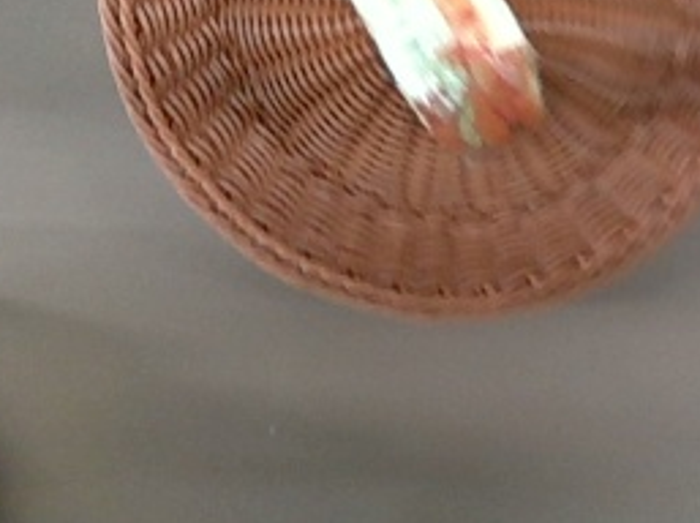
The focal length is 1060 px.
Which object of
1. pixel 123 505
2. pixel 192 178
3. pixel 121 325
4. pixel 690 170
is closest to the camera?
pixel 690 170

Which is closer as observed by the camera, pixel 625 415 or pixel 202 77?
pixel 202 77

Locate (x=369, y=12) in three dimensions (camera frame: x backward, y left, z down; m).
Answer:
(-0.420, -0.008, -0.099)

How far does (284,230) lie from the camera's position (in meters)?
0.505

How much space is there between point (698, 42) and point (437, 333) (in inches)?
8.05

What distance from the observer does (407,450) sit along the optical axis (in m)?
0.590

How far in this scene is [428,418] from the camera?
581mm

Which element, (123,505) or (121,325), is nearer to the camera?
(121,325)

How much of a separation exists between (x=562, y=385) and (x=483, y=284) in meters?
0.099

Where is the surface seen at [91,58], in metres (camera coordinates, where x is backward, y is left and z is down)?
(-0.542, 0.124, -0.100)

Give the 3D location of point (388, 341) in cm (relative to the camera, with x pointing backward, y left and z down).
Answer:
(-56.8, -2.2, 4.2)

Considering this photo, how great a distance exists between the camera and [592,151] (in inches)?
19.57

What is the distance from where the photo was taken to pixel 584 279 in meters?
0.479

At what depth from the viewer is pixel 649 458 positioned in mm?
565

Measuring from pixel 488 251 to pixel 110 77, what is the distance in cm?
20.6

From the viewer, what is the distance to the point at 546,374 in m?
0.558

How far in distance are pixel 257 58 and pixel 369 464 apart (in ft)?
0.760

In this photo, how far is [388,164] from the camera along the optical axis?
51.6 centimetres

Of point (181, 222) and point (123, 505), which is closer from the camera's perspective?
point (181, 222)

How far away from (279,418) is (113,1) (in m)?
0.242

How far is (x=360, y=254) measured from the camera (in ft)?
1.665

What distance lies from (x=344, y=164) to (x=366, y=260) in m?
0.050

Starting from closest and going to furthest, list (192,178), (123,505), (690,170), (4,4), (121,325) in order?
(690,170)
(192,178)
(4,4)
(121,325)
(123,505)
